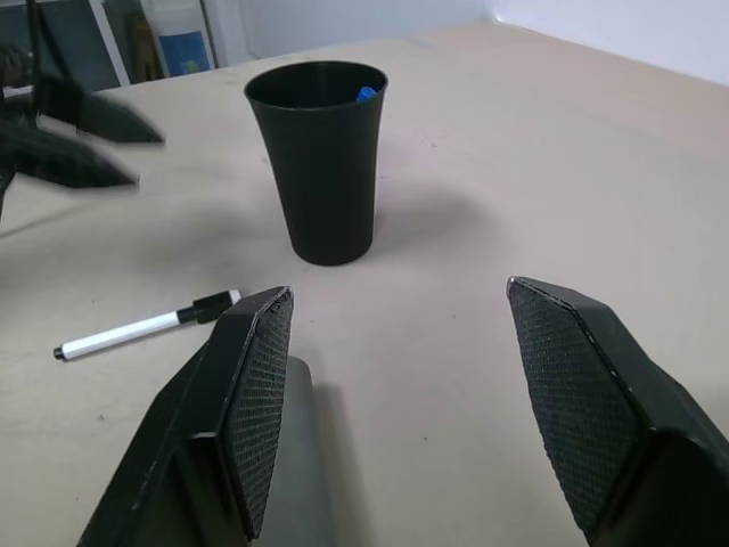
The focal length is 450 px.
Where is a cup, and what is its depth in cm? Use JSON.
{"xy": [310, 164], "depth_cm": 26.4}
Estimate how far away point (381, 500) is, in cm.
18.5
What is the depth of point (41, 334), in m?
0.28
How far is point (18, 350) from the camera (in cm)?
27.3
